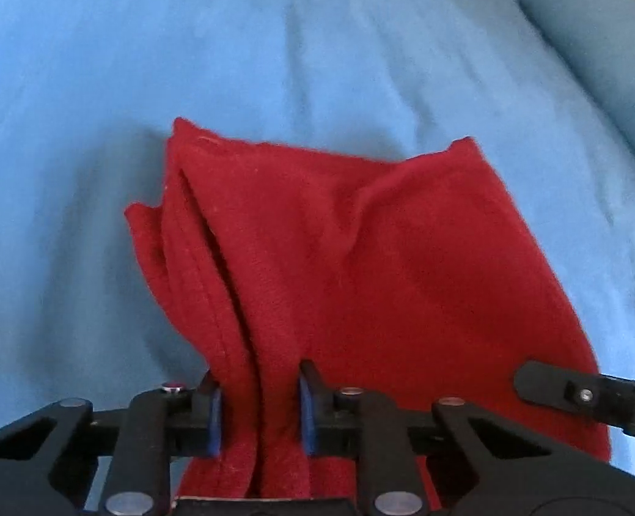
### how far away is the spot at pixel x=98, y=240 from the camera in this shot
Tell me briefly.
It's about 21.3 cm away.

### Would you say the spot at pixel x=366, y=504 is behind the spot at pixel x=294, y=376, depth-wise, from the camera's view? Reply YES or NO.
NO

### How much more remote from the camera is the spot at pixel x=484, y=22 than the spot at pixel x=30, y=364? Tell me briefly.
Roughly 51.8 cm.

